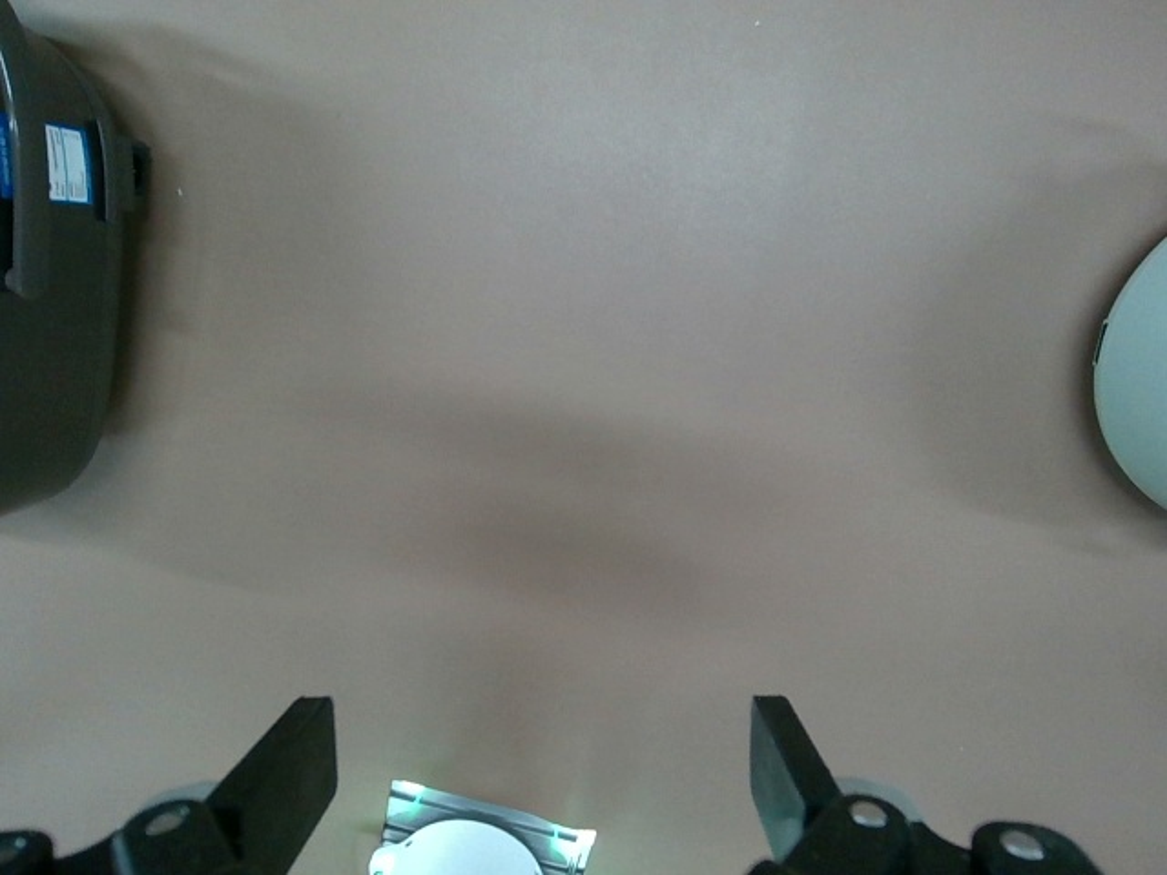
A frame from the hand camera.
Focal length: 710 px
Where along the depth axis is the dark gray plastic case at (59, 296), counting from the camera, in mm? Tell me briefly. The dark gray plastic case at (59, 296) has a depth from the camera of 453 mm.
